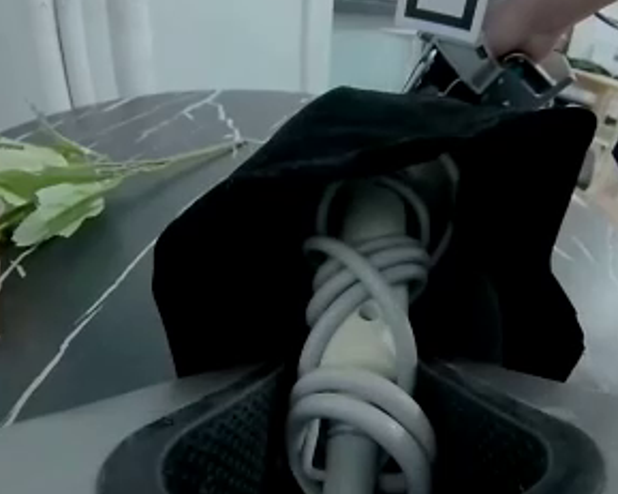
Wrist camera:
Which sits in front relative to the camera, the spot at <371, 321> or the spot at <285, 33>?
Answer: The spot at <371, 321>.
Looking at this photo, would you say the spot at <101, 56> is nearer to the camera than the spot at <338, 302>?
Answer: No.
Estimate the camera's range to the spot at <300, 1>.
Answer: Approx. 83.8 cm.
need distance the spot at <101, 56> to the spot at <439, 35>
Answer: Approx. 67.7 cm.
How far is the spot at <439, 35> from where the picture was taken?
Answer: Approx. 19.1 cm.
